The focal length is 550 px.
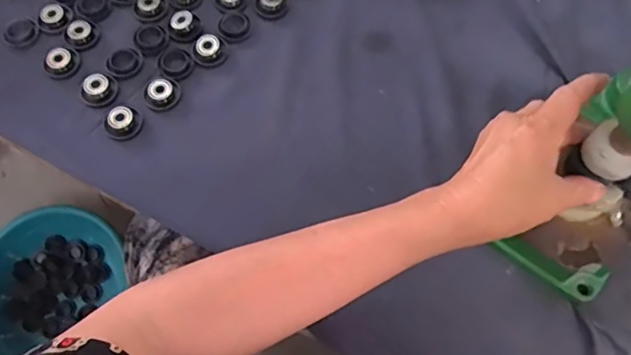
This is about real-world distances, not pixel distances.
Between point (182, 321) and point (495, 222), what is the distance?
0.692ft

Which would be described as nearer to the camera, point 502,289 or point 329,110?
point 502,289

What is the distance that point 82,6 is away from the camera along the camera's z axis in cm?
52.8

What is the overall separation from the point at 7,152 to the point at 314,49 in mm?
730

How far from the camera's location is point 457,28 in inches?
21.44

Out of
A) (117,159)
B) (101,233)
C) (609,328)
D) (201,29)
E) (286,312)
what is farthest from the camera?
(101,233)

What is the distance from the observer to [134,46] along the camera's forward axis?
0.51 meters

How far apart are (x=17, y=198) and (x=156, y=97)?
645 mm

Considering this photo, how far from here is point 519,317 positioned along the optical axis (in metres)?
0.43

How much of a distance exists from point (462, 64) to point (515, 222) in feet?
0.68

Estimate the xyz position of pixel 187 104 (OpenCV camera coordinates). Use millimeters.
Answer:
(-115, -65, 489)

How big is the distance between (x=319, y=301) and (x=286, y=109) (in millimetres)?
196

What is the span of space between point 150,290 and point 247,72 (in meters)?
0.24

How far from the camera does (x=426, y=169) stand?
485mm

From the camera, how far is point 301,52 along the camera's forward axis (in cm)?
51.7

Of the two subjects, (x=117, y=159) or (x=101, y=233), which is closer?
(x=117, y=159)

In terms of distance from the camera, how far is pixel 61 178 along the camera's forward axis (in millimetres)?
987

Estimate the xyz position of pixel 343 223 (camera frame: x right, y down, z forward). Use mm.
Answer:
(18, 32, 375)

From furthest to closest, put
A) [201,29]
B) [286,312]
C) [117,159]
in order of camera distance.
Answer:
[201,29]
[117,159]
[286,312]

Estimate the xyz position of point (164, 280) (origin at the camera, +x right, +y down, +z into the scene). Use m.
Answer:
(-0.097, 0.066, 0.344)

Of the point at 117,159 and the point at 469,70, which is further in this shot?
the point at 469,70

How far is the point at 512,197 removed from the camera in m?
0.36

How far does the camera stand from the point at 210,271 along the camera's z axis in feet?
1.13
